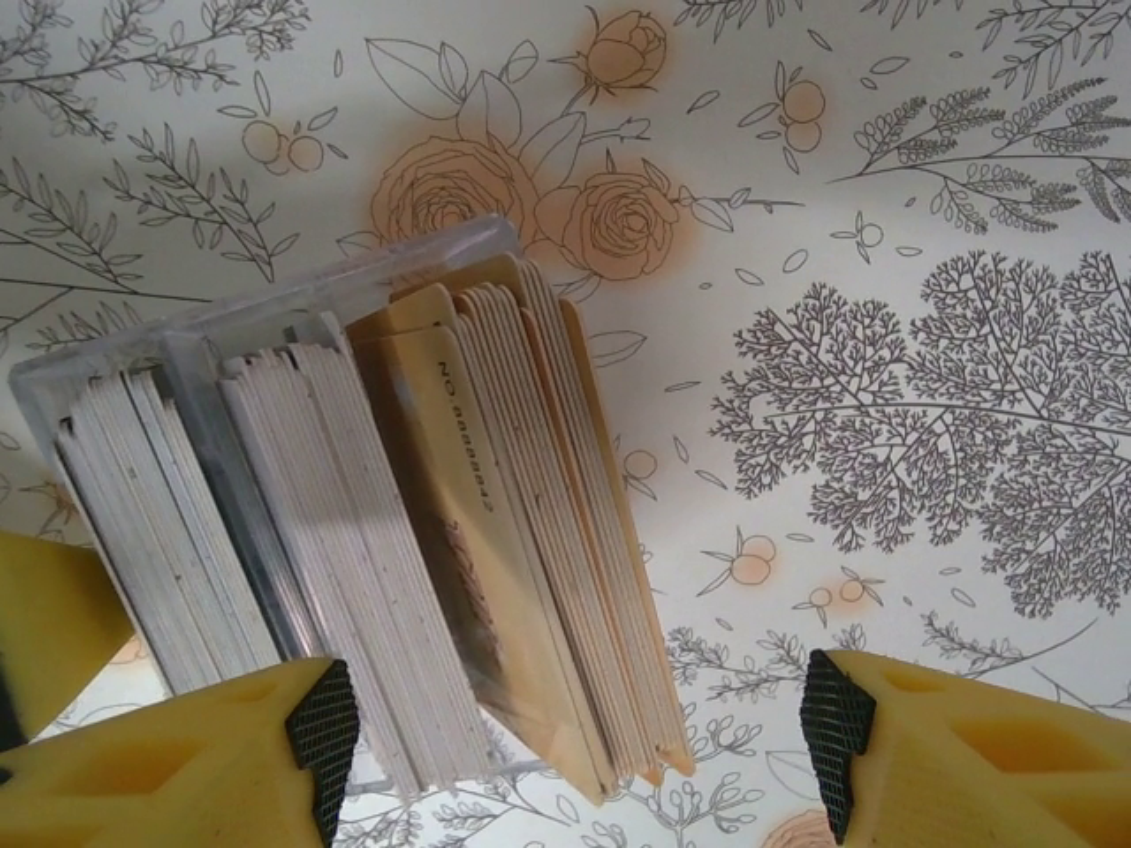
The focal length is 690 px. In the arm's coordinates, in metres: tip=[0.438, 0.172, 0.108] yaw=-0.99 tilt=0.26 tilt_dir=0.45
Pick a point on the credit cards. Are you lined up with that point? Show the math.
Credit cards: pixel (515, 529)
Spot straight below the gripper: (574, 632)
Offset right in the image: about -0.009 m
Offset up in the image: about 0.018 m
Image right, in the arm's axes = (cos(yaw), sin(yaw)) = (cos(-0.99), sin(-0.99)) = (0.549, -0.836)
Image up, in the arm's axes = (-sin(yaw), cos(yaw)) = (0.836, 0.549)
Move = offset right * image right + offset up * image up = -0.009 * (0.549, -0.836) + 0.018 * (0.836, 0.549) = (0.010, 0.017) m
Goal = tip + move = (0.438, 0.172) + (0.010, 0.017) = (0.448, 0.189) m
Length of the move = sqrt(0.010^2 + 0.017^2) = 0.01972 m
Lined up (within 0.02 m)? 0.01972 < 0.02, so yes
